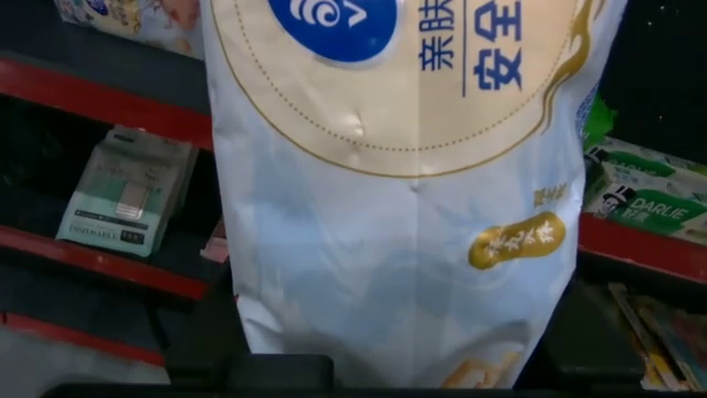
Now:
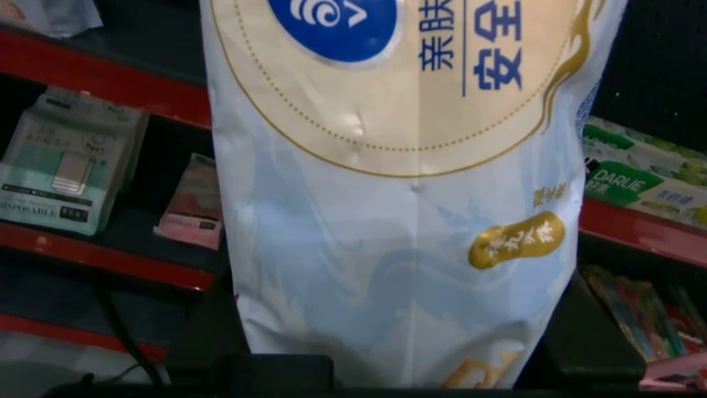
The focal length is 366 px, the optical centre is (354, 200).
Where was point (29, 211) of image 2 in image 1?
[95, 234]
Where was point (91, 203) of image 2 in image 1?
[147, 227]
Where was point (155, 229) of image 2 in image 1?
[201, 252]
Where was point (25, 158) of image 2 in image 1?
[95, 187]
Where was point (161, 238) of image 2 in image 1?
[206, 260]
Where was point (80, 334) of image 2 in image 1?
[131, 349]
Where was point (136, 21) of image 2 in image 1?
[194, 68]
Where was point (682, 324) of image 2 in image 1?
out of view
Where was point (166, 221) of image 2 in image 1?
[212, 245]
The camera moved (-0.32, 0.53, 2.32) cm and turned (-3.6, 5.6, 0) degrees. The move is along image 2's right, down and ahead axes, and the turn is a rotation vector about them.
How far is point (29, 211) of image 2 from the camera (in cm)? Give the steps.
Match in image 1: (95, 234)
Lens distortion: small
Corrected for the turn = (95, 234) rotated by (3.6, -5.6, 0) degrees = (38, 213)
Disparity in x = 38 - 29 = 9 px, too small to triangulate
Depth by eye ~ 62.9 cm
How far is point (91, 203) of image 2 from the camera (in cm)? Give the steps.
Match in image 1: (147, 227)
Lens distortion: small
Corrected for the turn = (147, 227) rotated by (3.6, -5.6, 0) degrees = (98, 205)
Disparity in x = 98 - 91 = 7 px, too small to triangulate
Depth by eye ~ 65.2 cm
